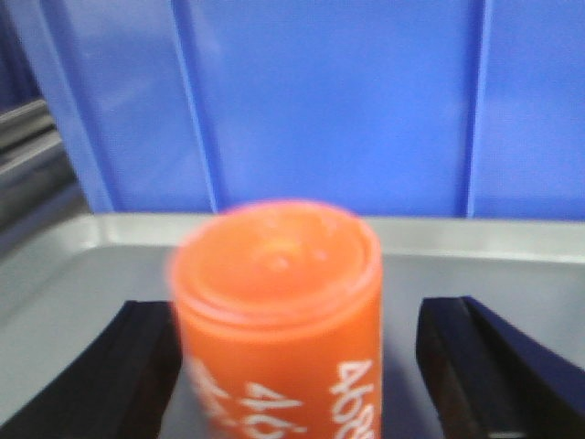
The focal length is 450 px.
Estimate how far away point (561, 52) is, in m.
0.19
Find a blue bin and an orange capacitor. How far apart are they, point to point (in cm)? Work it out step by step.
Blue bin: pixel (320, 92), depth ≈ 21.9 cm
Orange capacitor: pixel (280, 311), depth ≈ 8.2 cm
Offset in the image plane ≈ 7.5 cm
Depth offset = 21.9 − 8.2 = 13.7 cm
Distance = √(offset in the image plane² + depth offset²) = √(7.5² + 13.7²) = 15.6 cm
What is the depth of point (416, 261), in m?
0.22
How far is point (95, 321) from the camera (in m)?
0.21
